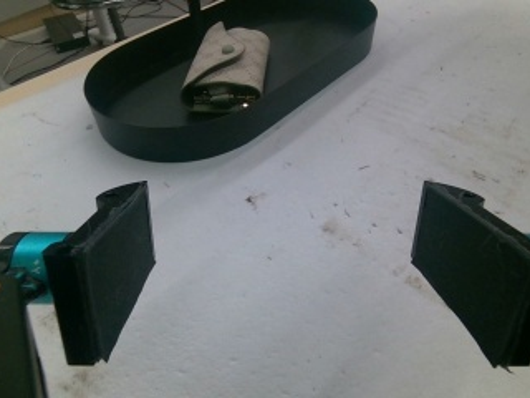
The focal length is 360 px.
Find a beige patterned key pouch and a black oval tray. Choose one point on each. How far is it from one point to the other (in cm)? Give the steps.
Beige patterned key pouch: at (224, 85), depth ≈ 27.3 cm
Black oval tray: at (318, 30), depth ≈ 37.8 cm
Difference in the image plane ≈ 13.0 cm
Depth difference = 37.8 - 27.3 = 10.5 cm
Total distance = √(difference in the image plane² + depth difference²) = √(13.0² + 10.5²) = 16.7 cm
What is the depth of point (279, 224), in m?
0.207
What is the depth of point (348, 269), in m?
0.184
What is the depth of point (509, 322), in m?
0.073
